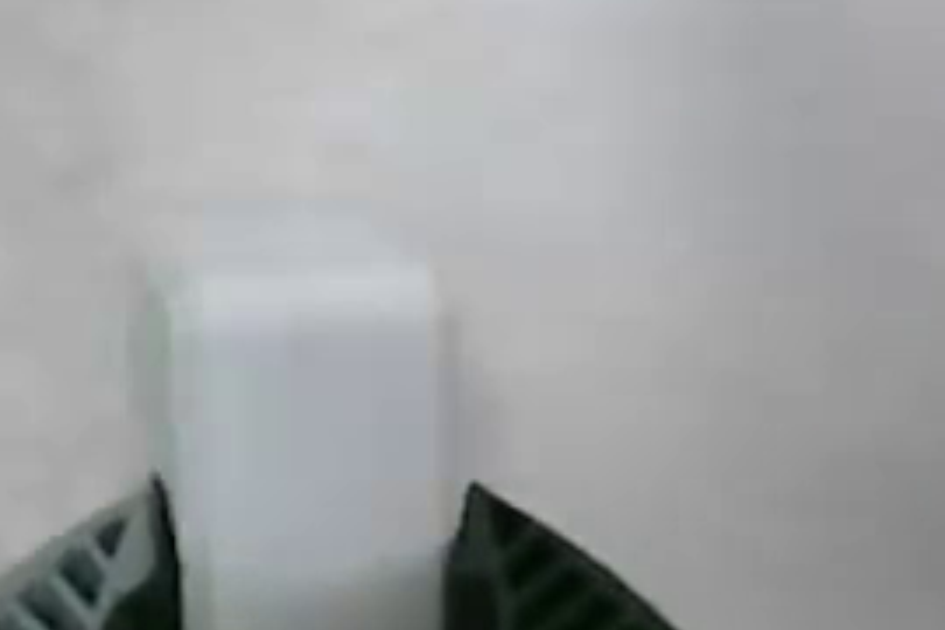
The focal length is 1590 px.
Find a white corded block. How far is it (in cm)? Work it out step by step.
Location: (288, 334)
Edges: (184, 589), (442, 566)
Span in pixels = sqrt((442 - 184)^2 + (589 - 566)^2) = 259 px
Actual span: about 1.9 cm
Depth = focal length * actual span / span in pixels = 1590 * 1.9 / 259 = 11.7 cm
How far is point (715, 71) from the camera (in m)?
0.125
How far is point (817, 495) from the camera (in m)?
0.143
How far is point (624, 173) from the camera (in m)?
0.129
